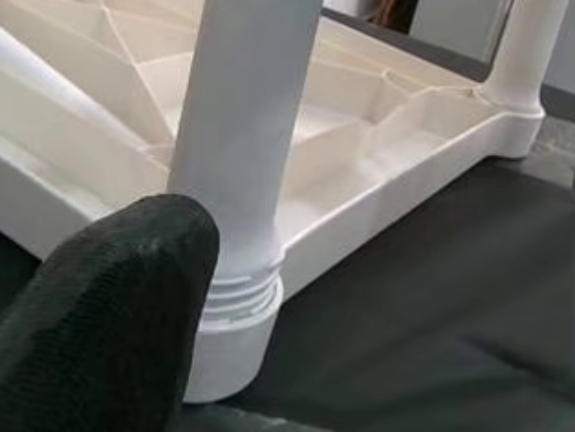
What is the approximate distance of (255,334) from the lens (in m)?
0.282

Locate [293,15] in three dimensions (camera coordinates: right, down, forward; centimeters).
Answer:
(0.2, -6.3, 23.2)

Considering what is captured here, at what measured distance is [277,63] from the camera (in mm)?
239

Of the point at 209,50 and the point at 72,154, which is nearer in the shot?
the point at 209,50

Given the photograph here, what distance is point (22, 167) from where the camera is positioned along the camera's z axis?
328mm

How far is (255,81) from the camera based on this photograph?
241 millimetres

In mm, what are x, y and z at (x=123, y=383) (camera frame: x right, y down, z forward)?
(-15, 16, 77)

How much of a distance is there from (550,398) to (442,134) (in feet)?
0.785

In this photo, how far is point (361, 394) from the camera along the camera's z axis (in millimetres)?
302

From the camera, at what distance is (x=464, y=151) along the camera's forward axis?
485 millimetres

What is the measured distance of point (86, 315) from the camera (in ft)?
0.245

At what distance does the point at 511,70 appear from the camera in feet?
1.726

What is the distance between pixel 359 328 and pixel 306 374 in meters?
0.043

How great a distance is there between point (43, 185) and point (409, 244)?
0.190 metres

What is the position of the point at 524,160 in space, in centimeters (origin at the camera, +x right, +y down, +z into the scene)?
(18.0, -4.2, 55.1)

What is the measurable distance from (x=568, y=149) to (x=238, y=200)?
0.413 meters

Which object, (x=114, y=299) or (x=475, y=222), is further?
(x=475, y=222)

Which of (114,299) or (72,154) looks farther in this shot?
(72,154)

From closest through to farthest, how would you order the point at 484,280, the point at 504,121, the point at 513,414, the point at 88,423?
the point at 88,423 → the point at 513,414 → the point at 484,280 → the point at 504,121

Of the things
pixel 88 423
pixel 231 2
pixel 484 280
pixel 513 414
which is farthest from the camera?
pixel 484 280

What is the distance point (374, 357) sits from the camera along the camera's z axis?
0.323 m

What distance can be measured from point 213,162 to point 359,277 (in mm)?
141

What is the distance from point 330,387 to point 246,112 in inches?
4.67
